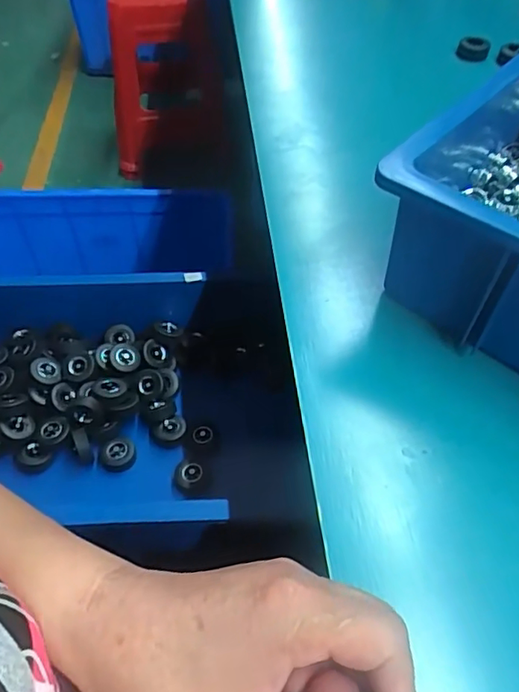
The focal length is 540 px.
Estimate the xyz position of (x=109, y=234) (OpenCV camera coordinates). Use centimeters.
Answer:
(-33.9, -25.2, 121.2)

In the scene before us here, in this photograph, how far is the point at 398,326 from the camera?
40.8 cm

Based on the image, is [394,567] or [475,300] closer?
[394,567]

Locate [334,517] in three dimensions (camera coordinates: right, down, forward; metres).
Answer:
(0.042, 0.097, 0.304)

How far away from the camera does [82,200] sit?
110.7 cm

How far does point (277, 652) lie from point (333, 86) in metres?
1.182

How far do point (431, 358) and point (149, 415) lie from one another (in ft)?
1.100

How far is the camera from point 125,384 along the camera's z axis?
1.994 ft

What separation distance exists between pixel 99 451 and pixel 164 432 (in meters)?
0.072

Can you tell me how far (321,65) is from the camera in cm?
113.6

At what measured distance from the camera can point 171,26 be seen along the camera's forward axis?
1.534 meters

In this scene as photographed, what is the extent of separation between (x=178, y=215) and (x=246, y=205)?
6.25 inches

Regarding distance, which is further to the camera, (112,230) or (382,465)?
(112,230)

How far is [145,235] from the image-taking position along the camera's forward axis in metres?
1.239

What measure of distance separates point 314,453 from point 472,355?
0.148 metres

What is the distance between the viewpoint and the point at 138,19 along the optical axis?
1.503m

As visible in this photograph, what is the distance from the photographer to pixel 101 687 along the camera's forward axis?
0.190m

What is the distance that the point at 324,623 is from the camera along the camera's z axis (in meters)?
0.191

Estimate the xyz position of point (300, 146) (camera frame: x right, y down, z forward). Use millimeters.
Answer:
(43, -210, 564)

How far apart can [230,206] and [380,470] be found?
0.986 metres

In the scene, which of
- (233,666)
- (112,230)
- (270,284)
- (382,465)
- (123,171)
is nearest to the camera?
(233,666)

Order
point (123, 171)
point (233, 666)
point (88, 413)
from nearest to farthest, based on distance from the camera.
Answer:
1. point (233, 666)
2. point (88, 413)
3. point (123, 171)

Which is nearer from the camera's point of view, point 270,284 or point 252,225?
point 270,284
